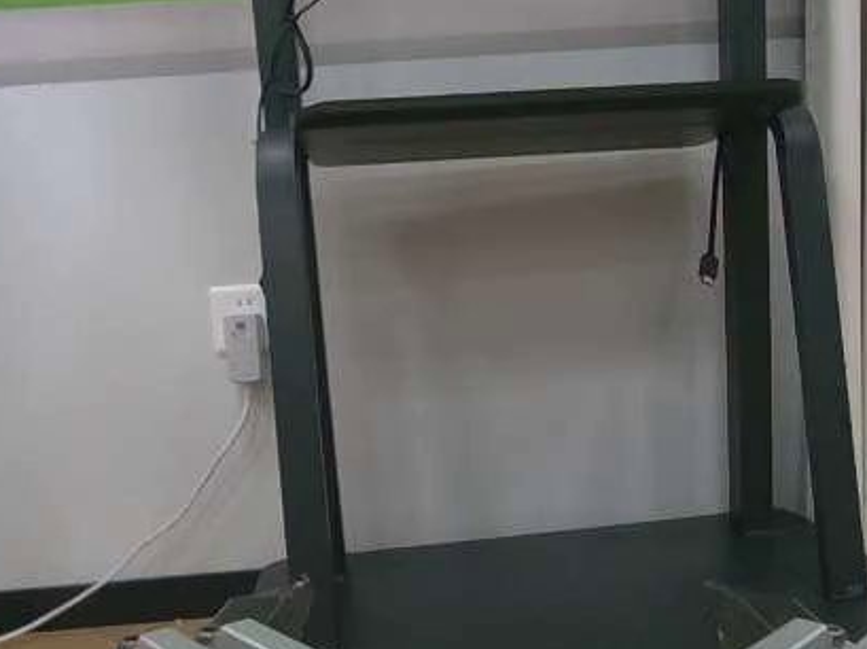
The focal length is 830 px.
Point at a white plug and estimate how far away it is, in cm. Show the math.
Position in the image: (236, 306)
Opposite edges: (237, 285), (237, 382)
Apparent size = 382 − 285 = 97 px
Real size ≈ 12.4 cm
Depth = focal length × real size / apparent size = 830 × 12.4 / 97 = 106.1 cm
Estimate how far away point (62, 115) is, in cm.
100.1
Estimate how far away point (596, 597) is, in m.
0.881
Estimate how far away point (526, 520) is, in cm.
112.4
